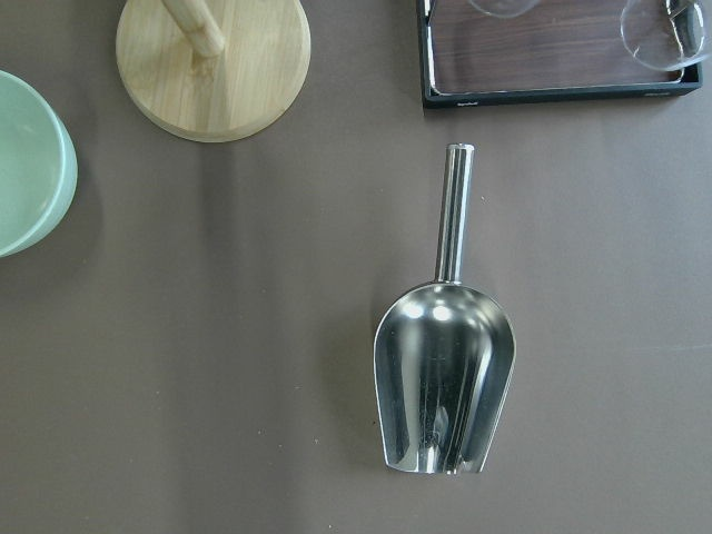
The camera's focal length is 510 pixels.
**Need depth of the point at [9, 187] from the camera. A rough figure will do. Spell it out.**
Three hundred eighty-nine millimetres

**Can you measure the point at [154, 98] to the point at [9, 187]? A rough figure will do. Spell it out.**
One hundred twenty-nine millimetres

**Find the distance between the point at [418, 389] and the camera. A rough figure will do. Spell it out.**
Three hundred seventy millimetres

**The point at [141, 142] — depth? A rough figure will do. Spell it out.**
Four hundred one millimetres

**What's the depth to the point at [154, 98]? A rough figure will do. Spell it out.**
Three hundred ninety-two millimetres

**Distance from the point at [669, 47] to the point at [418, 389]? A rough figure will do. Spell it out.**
Three hundred twenty-six millimetres

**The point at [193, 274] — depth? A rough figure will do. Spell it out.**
Three hundred ninety-five millimetres

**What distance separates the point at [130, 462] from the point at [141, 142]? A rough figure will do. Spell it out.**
Two hundred forty-four millimetres

